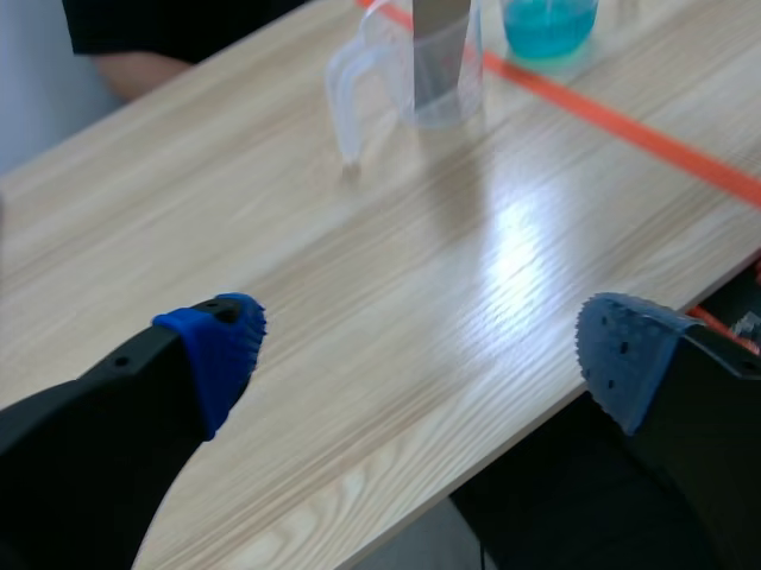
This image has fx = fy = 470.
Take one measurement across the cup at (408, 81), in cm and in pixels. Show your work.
True span ~ 12.5 cm
Edges: (326, 81), (482, 81)
Span in pixels = 482 - 326 = 156 px
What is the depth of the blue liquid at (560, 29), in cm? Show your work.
True span ~ 7.2 cm
Edges: (505, 29), (591, 29)
Span in pixels = 591 - 505 = 86 px
Depth = focal length * true span / span in pixels = 470 * 7.2 / 86 = 39.3 cm
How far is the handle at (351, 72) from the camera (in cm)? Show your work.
True span ~ 7.6 cm
Edges: (337, 137), (360, 37)
Span in pixels = sqrt((360 - 337)**2 + (137 - 37)**2) = 103 px
Depth = focal length * true span / span in pixels = 470 * 7.6 / 103 = 34.7 cm
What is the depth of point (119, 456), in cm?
7.4
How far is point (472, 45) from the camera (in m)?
0.34
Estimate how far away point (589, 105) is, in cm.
36.6
